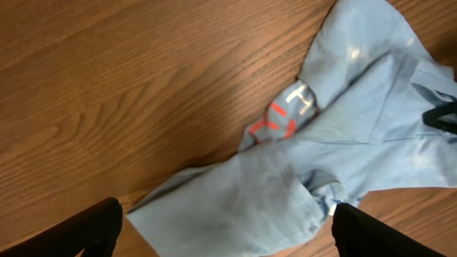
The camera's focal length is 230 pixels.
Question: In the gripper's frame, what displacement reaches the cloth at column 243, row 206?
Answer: Right: 1.9 centimeters, then down: 15.4 centimeters, then forward: 15.9 centimeters.

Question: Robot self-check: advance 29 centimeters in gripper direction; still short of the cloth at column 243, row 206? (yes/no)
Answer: No.

